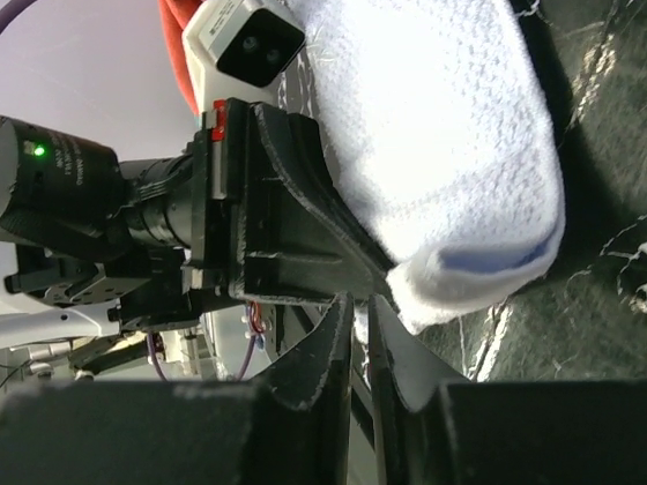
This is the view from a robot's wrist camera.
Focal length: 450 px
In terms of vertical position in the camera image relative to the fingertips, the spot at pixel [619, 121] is further up.
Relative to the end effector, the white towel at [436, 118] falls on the right.
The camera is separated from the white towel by 172 mm.
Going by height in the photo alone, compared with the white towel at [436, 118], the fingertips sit lower.
